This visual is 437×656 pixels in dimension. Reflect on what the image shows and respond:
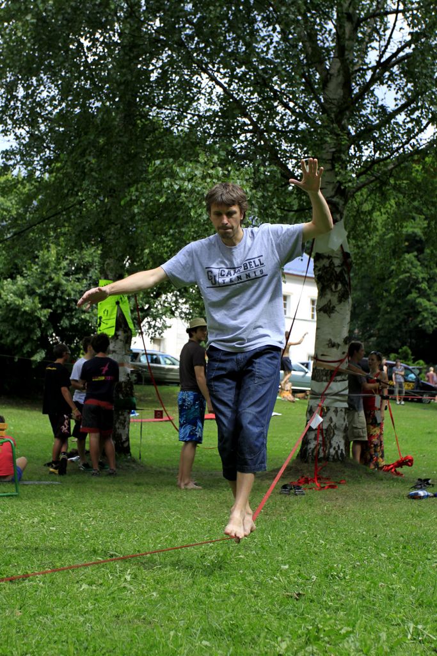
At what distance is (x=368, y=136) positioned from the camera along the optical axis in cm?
1244

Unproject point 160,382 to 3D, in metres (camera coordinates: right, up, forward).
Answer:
(-2.96, -2.78, 40.34)

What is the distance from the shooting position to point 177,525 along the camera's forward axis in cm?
679

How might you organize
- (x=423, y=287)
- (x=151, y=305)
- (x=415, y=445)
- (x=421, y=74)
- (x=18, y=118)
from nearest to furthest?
(x=421, y=74) < (x=18, y=118) < (x=415, y=445) < (x=151, y=305) < (x=423, y=287)

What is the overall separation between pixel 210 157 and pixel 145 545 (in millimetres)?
6505

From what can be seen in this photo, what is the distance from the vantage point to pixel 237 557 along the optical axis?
207 inches

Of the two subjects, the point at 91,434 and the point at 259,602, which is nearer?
the point at 259,602

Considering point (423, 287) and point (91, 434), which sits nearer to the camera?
point (91, 434)

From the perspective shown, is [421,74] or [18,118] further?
[18,118]

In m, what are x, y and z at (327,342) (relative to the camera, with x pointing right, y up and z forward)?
(1.65, -0.22, 12.05)

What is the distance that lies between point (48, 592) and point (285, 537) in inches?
93.0

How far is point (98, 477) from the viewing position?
11.5 metres

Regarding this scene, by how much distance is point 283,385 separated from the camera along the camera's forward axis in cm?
3594

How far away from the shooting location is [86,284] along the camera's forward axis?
29.9 m

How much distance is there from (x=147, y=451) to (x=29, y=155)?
6.61m

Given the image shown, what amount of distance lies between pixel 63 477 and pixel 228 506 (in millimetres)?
3610

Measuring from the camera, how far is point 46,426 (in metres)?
22.4

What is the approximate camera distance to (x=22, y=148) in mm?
14148

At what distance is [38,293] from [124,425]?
15.3 metres

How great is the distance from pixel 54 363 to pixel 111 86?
426 centimetres

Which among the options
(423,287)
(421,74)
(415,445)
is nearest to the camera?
(421,74)

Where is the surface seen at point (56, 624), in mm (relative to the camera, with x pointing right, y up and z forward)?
(-765, -1402, 3746)

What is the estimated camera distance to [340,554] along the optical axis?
216 inches
